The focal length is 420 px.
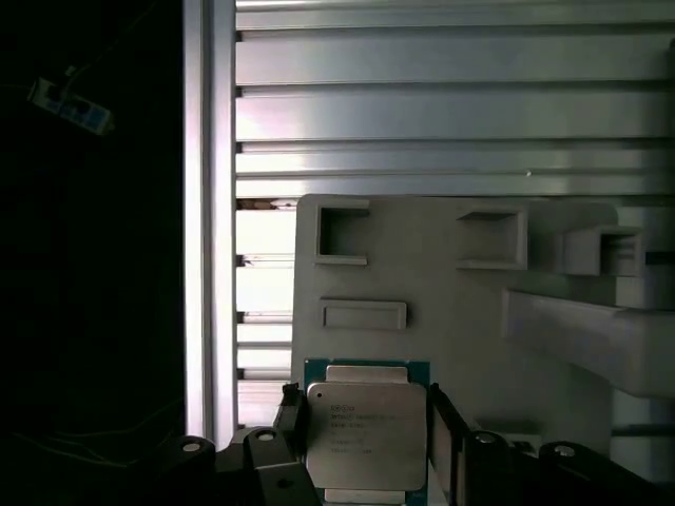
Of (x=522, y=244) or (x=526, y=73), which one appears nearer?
(x=522, y=244)

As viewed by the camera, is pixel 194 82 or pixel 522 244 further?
pixel 194 82

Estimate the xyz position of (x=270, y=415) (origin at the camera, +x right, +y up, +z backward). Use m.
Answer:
(-0.046, -0.109, -0.293)

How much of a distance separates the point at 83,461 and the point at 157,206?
28.70 inches

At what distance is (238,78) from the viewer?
0.962 ft

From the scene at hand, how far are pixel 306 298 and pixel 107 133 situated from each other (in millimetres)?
1078

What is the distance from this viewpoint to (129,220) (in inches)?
43.68

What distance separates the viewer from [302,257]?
0.287 m

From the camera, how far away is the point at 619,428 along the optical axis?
0.933 feet

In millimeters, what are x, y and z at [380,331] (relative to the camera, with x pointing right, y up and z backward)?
(30, -47, -282)

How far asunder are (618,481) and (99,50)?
1379 millimetres

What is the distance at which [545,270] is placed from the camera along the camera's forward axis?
280 millimetres

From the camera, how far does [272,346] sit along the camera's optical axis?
29.3 cm

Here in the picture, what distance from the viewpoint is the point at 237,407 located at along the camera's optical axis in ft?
0.965

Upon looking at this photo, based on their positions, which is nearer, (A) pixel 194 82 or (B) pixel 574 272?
(B) pixel 574 272

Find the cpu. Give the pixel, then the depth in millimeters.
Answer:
(366, 434), 143 millimeters

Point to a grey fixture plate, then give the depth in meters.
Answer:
(454, 306), 0.281 meters

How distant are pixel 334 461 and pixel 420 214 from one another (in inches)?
7.16

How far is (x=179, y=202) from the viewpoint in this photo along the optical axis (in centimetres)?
111.0
